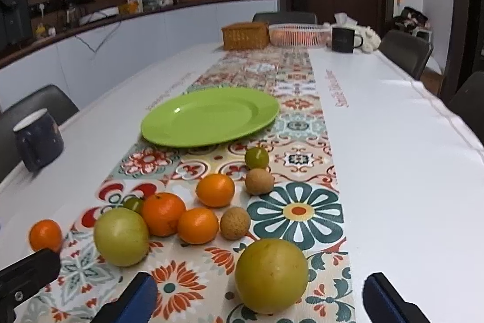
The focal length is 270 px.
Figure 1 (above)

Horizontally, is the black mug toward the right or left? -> Left
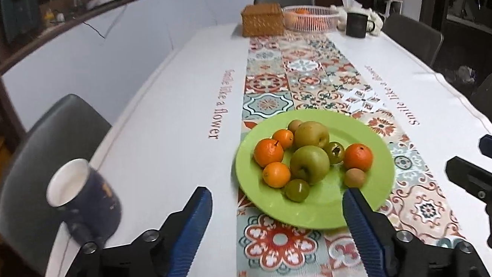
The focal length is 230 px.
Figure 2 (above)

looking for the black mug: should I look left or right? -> Right
